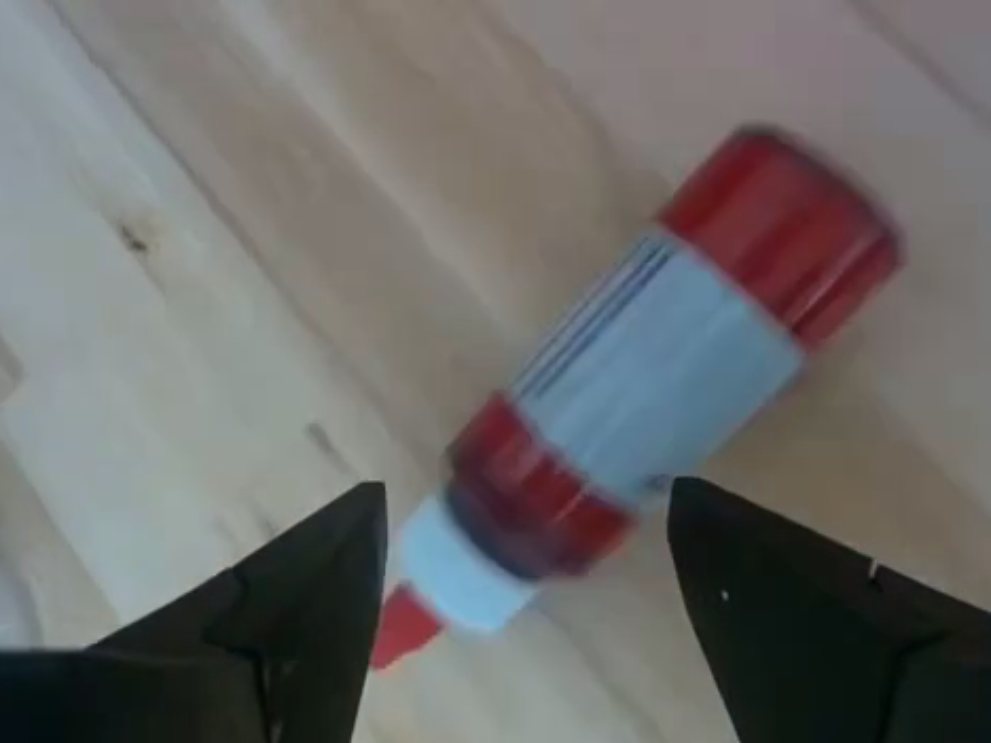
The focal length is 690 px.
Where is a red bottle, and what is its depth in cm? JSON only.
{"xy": [682, 318], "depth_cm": 10.9}
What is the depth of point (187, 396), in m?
0.180
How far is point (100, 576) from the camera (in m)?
0.191
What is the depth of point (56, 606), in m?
0.197
